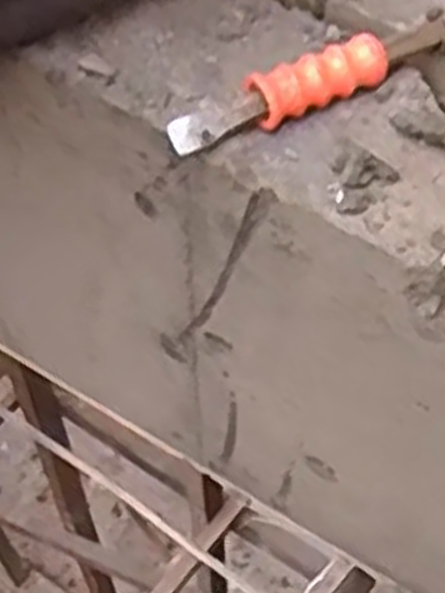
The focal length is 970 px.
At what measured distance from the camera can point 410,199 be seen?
601mm

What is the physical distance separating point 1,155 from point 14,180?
0.86 inches

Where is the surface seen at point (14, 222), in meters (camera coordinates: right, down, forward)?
(-0.170, -0.059, 0.832)

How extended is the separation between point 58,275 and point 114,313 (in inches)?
2.41

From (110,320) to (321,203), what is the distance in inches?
12.74

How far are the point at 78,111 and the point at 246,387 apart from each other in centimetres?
24.6

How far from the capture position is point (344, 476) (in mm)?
773

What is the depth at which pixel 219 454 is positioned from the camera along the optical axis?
2.884 feet

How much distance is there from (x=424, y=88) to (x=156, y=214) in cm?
20.0

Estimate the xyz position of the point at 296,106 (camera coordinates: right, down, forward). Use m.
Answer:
(0.047, -0.116, 0.620)

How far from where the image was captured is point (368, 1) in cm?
70.6

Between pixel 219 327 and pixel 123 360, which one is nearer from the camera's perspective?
pixel 219 327

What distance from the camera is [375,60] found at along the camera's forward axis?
631mm

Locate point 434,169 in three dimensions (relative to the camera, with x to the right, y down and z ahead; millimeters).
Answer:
(134, -79, 619)

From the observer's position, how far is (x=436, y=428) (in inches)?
25.78

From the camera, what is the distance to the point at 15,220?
0.827 metres

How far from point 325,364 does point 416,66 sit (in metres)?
0.211

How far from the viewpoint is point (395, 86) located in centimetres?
65.1

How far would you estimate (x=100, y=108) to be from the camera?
0.657 metres

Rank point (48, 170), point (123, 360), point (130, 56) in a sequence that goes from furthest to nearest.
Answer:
point (123, 360), point (48, 170), point (130, 56)

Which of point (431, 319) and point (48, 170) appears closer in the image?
point (431, 319)

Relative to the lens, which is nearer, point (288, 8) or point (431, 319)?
point (431, 319)

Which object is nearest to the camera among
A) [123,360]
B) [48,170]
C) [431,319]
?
[431,319]
